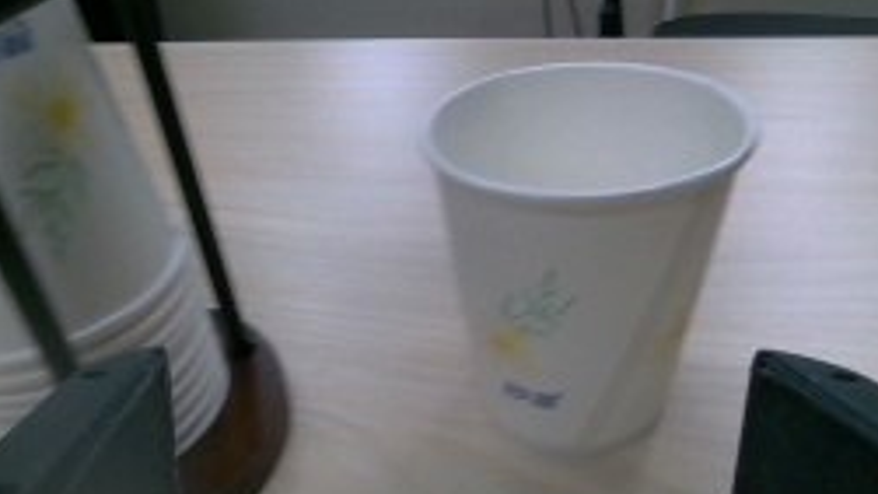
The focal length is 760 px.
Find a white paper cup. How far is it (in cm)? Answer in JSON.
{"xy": [585, 155], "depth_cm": 20.4}
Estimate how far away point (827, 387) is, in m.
0.085
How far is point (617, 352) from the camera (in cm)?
17.3
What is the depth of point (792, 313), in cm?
23.3
